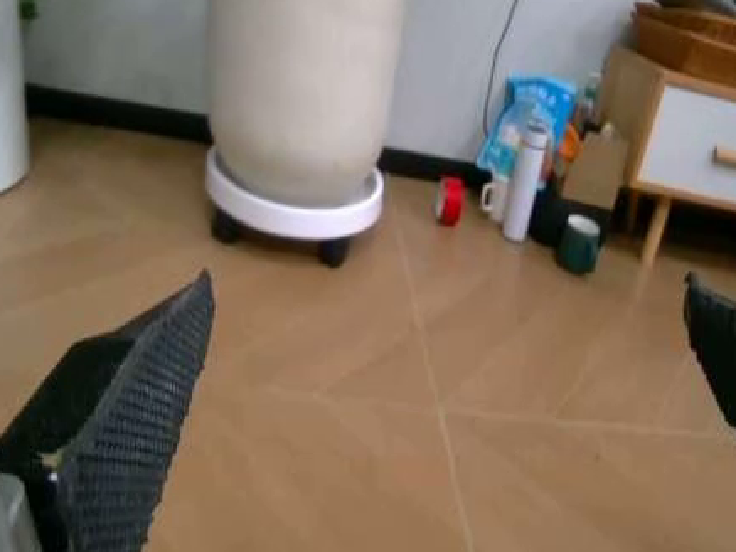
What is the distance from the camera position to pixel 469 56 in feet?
4.845

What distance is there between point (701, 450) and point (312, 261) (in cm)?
75.7

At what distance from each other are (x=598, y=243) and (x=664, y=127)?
10.37 inches

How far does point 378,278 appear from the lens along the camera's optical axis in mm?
1111

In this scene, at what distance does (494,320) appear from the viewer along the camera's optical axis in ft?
3.517

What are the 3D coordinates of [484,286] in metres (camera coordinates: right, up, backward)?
(0.253, -0.018, -1.167)

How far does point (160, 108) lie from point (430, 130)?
72.7 centimetres

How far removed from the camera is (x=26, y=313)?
854mm

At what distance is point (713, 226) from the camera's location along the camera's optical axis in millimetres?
1699

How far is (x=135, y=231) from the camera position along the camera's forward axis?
1094 millimetres

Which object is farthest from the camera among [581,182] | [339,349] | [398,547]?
[581,182]

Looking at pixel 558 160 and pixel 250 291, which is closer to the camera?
pixel 250 291

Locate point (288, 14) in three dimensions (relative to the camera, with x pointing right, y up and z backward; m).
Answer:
(-0.129, 0.322, -0.902)

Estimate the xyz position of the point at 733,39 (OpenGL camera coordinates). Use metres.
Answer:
(0.841, 0.408, -1.209)

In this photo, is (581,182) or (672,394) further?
(581,182)

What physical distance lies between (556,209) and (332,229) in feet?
1.998

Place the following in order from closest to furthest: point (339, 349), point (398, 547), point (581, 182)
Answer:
point (398, 547) < point (339, 349) < point (581, 182)

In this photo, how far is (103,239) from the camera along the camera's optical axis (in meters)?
1.046

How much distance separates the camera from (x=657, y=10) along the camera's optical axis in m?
1.330

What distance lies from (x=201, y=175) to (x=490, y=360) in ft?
2.564

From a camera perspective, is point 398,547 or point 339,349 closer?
point 398,547

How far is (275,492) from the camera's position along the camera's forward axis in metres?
0.681

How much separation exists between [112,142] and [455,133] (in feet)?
2.974
